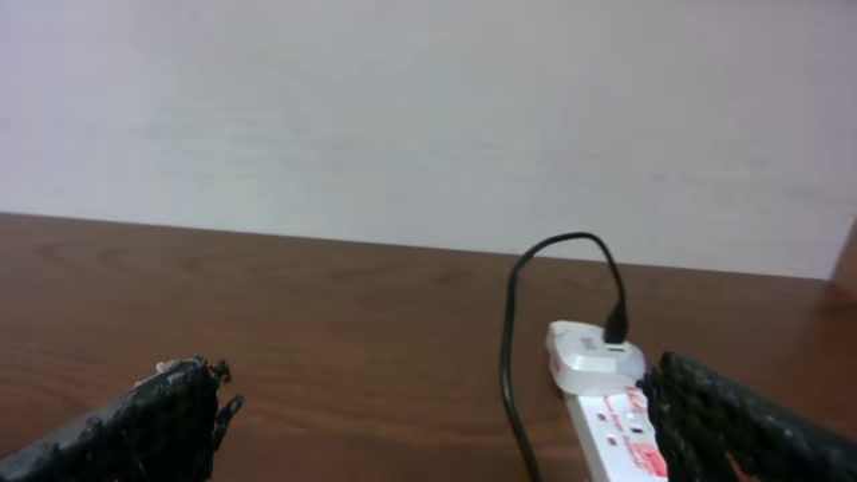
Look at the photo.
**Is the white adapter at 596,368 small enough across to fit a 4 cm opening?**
No

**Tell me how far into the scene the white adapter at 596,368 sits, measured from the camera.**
About 34 cm

